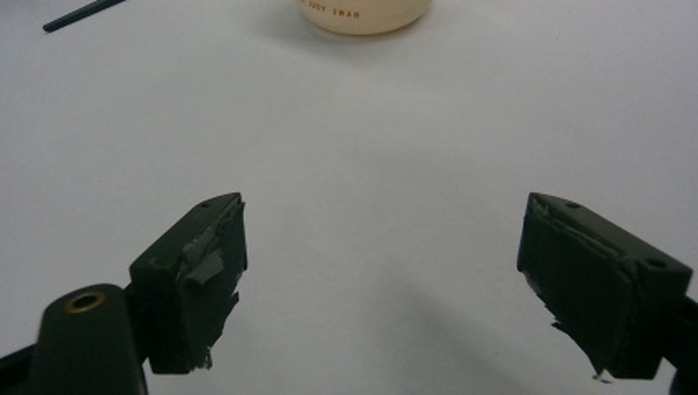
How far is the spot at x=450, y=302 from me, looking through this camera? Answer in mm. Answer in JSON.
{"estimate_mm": 139}
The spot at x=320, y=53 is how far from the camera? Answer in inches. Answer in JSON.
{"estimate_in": 9.4}
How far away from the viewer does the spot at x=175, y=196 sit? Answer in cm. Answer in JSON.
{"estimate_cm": 17.6}
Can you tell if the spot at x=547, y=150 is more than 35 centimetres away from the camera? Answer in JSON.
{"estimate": false}
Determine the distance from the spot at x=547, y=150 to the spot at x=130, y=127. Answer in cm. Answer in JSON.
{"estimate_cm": 22.9}
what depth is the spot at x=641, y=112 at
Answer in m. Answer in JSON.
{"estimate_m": 0.191}
